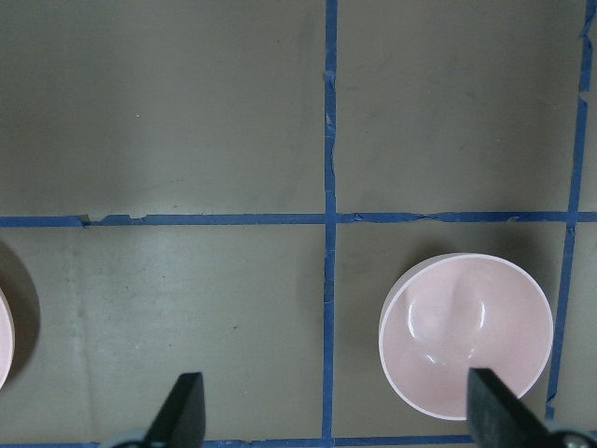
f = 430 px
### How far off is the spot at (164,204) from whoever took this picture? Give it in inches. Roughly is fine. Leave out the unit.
16

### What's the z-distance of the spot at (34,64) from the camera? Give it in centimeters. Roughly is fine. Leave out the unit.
38

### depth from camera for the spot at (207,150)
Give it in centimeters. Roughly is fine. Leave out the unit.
40

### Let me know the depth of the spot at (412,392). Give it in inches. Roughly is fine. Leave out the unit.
15

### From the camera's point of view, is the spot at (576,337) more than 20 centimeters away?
yep

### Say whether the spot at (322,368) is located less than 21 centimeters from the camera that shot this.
nope

